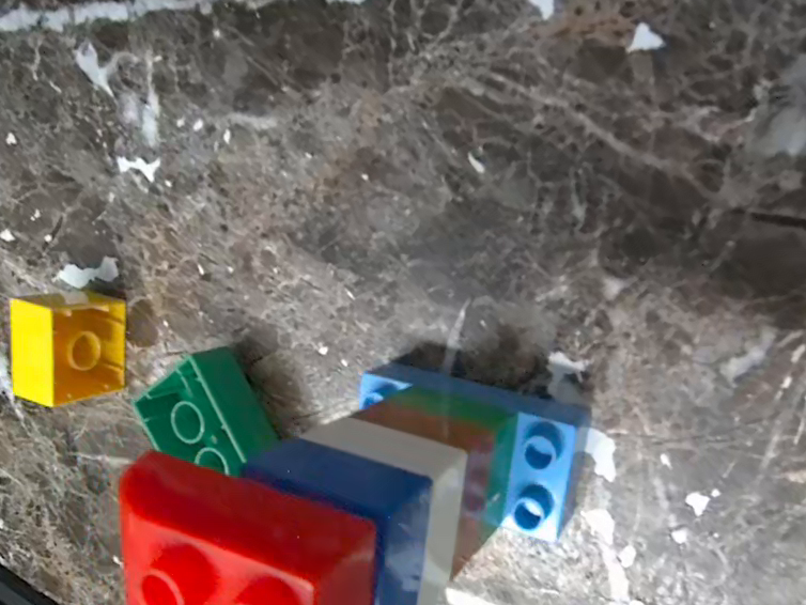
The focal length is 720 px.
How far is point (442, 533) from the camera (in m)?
0.153
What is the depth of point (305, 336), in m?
0.234
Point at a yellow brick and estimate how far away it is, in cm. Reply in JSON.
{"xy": [62, 327], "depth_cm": 24.4}
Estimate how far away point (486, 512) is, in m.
0.181
